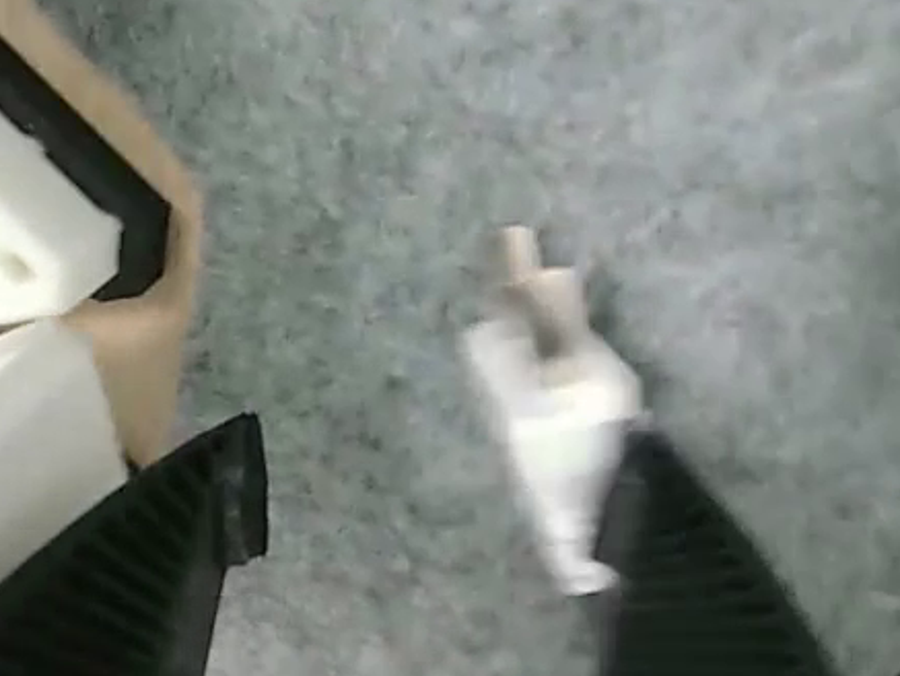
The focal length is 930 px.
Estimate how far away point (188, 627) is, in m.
0.097
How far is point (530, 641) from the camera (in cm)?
15.0
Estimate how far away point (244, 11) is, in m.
0.118
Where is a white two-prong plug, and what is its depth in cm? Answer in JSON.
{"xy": [563, 400], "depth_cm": 11.8}
